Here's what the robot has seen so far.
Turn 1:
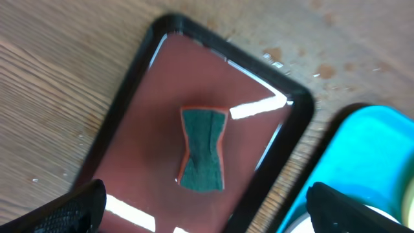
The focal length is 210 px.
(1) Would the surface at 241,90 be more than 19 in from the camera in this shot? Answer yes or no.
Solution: no
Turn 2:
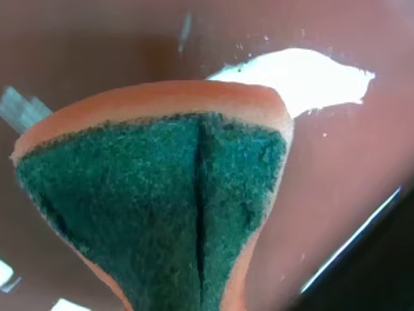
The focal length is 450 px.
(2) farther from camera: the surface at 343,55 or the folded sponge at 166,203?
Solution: the surface at 343,55
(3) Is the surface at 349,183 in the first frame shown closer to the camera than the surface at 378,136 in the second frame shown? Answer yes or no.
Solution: no
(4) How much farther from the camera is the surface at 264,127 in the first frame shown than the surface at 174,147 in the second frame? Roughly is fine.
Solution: 6 in
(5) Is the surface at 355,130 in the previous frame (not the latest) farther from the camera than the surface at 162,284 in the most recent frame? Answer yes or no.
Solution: yes
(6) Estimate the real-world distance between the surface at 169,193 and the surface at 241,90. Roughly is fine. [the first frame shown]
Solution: ~6 in
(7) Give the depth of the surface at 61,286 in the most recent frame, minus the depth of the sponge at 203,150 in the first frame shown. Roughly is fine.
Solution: -3 in
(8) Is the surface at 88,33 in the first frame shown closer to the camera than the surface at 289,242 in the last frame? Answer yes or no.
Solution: no
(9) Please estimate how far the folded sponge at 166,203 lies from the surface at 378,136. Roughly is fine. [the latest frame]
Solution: ~4 in
